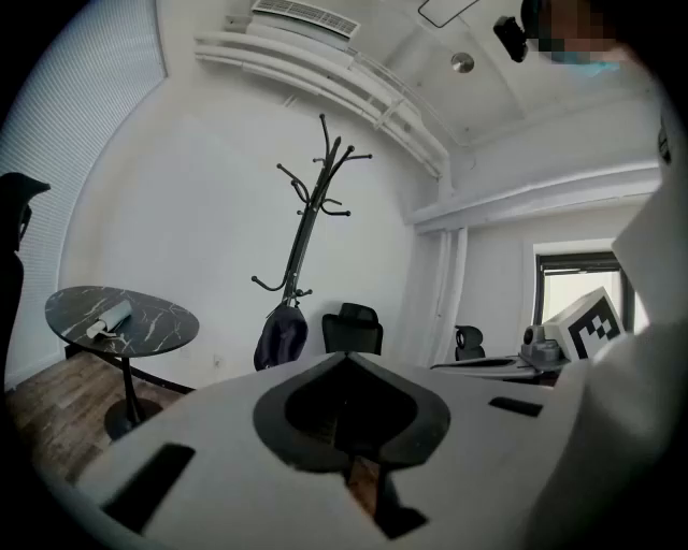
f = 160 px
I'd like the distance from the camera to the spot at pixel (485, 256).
1.24 m
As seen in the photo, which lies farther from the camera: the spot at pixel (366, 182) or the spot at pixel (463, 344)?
the spot at pixel (366, 182)
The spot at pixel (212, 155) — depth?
0.86 m
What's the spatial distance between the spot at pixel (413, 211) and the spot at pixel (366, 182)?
0.70 m
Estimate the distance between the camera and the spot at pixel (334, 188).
1.32 m
